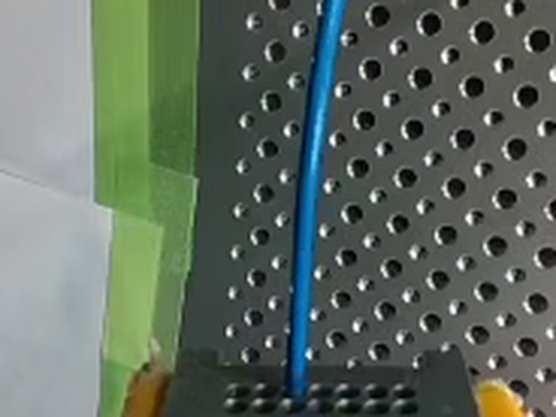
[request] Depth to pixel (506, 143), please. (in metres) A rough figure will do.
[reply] 0.34 m
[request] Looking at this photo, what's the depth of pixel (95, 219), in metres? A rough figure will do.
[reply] 0.43 m
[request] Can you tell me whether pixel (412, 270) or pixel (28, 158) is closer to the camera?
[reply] pixel (412, 270)
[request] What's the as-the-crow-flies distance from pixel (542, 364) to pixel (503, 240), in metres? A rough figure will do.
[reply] 0.05 m
